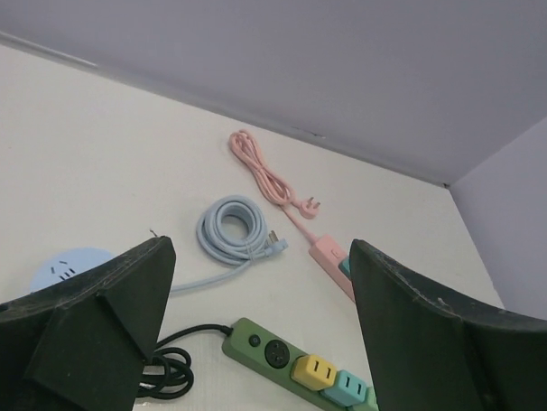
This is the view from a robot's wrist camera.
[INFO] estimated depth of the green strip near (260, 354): 45.4 cm
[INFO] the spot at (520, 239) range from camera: 85.9 cm
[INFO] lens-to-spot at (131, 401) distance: 10.6 cm
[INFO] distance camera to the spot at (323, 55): 68.8 cm
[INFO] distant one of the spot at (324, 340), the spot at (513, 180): the spot at (513, 180)
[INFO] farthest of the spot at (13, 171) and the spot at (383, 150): the spot at (383, 150)
